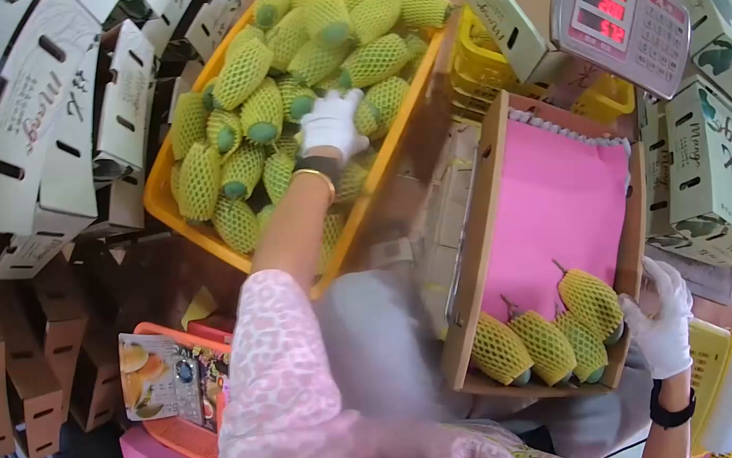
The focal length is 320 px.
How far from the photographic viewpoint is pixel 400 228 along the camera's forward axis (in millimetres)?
764

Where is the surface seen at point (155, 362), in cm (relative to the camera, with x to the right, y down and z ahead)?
(-46.1, 29.4, 54.4)

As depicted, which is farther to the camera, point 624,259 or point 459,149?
point 459,149

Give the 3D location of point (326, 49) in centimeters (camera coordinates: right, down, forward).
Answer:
(-6.9, -29.1, 46.6)

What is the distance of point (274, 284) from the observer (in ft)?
0.863

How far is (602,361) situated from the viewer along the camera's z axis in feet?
1.176

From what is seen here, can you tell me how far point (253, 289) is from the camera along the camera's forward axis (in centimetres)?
25.8

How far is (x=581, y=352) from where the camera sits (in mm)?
374

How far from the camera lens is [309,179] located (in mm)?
362

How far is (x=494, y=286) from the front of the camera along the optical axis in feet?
1.570

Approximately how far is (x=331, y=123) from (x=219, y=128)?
18.3cm

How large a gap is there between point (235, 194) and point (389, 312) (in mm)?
301

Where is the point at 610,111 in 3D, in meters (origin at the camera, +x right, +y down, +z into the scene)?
(0.523, -0.248, 0.509)

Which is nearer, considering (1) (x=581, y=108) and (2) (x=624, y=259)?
(2) (x=624, y=259)

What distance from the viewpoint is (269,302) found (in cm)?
24.7

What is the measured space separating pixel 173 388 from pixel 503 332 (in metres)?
0.683

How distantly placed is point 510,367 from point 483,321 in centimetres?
7.7

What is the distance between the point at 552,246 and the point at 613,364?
228mm

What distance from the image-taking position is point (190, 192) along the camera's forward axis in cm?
43.0

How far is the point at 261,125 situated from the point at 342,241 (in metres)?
0.216
